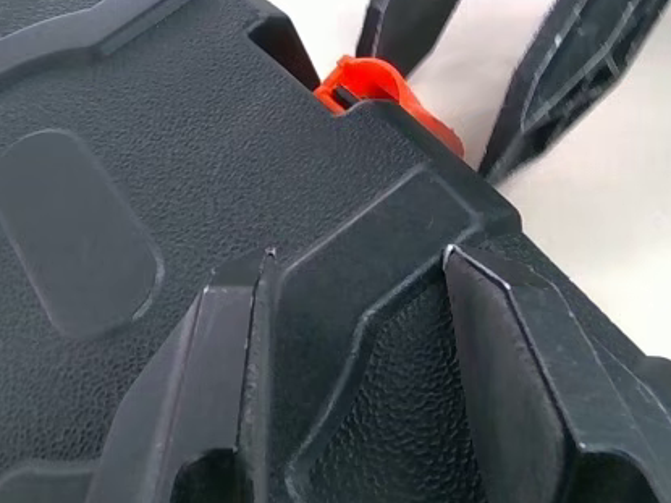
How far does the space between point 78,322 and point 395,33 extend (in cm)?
11.4

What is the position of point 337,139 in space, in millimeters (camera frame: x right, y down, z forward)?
(0, -22, 126)

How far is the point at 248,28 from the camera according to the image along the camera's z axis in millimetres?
147

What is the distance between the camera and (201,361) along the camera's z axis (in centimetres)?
6.8

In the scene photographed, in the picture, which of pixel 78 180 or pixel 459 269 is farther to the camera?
pixel 78 180

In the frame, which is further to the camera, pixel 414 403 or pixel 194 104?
pixel 194 104

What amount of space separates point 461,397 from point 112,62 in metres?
0.111

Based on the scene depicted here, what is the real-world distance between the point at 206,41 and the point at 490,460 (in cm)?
11.2

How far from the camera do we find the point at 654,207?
16.4cm

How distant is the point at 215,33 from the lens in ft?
0.484

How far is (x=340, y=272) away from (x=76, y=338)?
0.048 meters

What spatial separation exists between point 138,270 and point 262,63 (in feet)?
0.180

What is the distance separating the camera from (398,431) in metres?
0.098

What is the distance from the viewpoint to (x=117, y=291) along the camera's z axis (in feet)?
0.370

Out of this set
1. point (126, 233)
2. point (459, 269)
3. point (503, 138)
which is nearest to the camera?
point (459, 269)

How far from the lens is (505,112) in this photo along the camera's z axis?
0.144m

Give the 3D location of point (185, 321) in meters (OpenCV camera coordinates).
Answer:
(-0.018, 0.008, 0.075)

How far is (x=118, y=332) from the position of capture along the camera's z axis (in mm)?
109

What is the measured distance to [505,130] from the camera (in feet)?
0.473

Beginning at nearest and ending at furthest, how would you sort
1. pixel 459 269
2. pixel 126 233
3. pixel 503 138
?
pixel 459 269 → pixel 126 233 → pixel 503 138

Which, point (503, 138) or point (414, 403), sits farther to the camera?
point (503, 138)

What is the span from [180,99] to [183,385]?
88 mm

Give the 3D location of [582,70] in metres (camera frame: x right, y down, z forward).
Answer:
(0.052, -0.038, 0.135)
